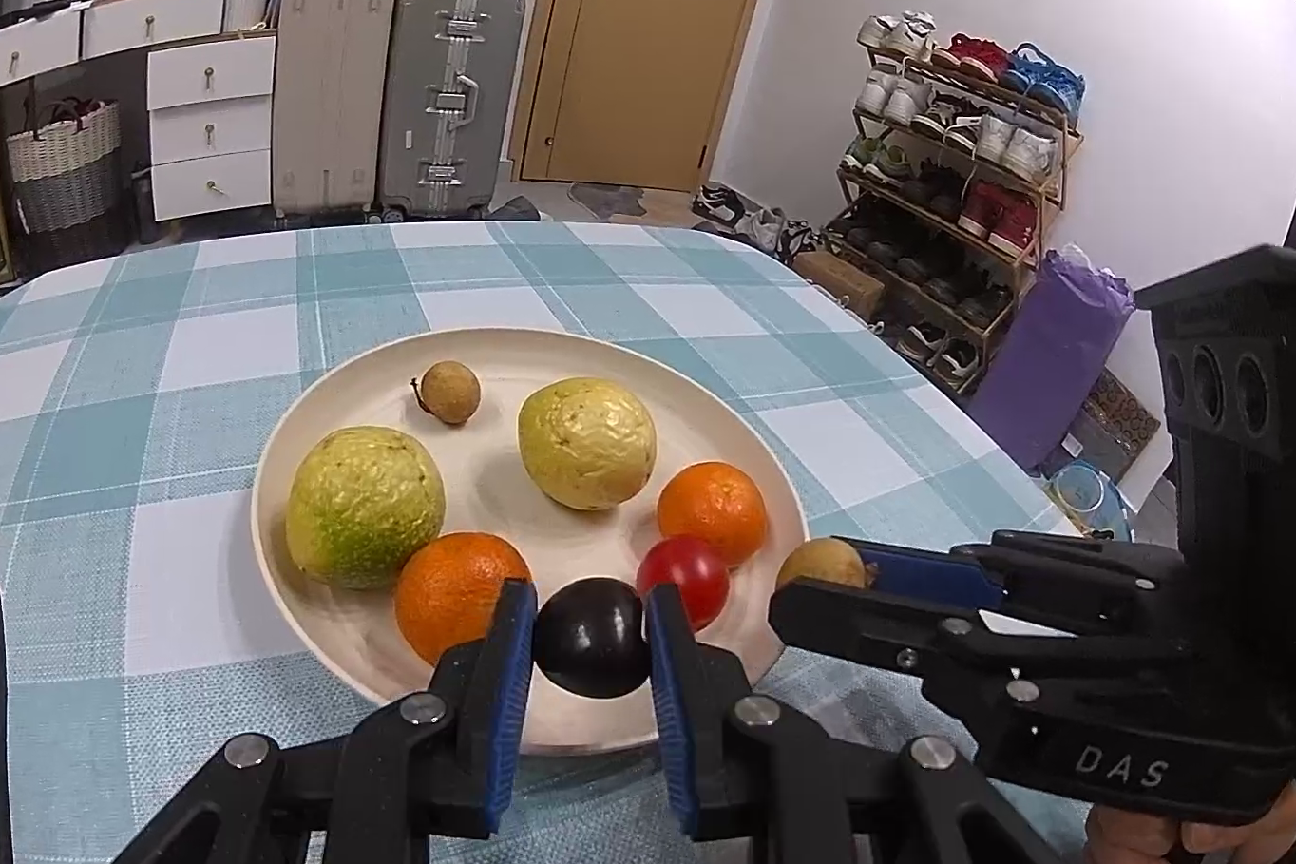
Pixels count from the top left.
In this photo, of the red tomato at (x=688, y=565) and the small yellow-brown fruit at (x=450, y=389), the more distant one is the small yellow-brown fruit.
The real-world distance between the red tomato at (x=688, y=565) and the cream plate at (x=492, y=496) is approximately 8.2 cm.
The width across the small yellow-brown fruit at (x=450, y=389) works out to 2.6 cm.
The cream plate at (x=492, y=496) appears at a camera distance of 21.9 cm.
